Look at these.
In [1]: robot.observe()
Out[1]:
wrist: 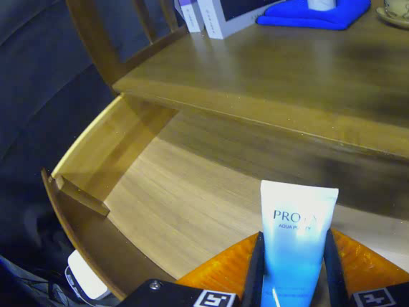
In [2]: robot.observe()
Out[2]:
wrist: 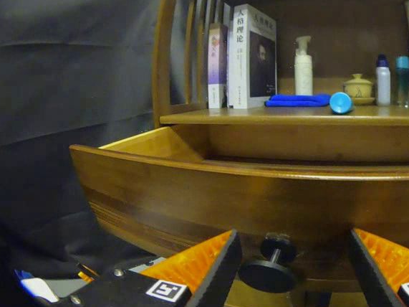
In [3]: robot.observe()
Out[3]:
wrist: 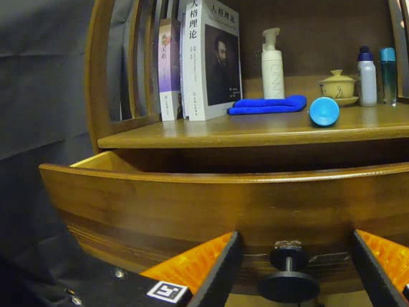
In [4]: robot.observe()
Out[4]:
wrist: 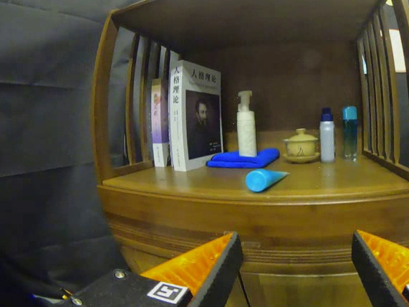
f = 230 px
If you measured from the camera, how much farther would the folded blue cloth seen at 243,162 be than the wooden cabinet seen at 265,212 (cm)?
22.3
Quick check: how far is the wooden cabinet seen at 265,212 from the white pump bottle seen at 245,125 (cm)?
32.0
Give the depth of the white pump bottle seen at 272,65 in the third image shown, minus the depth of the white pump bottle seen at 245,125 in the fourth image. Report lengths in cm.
-12.7
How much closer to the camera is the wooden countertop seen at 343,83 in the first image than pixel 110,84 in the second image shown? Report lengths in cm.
79.0
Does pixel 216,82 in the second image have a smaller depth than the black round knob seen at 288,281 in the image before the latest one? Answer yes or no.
No.
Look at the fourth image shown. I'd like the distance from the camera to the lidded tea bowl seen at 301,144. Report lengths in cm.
49.5
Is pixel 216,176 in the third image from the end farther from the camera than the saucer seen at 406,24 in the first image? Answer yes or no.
No.
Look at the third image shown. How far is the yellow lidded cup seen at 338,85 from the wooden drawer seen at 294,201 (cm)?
36.9
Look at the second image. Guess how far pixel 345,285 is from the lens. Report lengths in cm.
13.6
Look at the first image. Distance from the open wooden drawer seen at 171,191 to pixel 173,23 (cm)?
31.8
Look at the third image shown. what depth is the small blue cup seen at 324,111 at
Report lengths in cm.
21.5
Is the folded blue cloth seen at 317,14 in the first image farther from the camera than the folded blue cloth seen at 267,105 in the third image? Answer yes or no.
No.
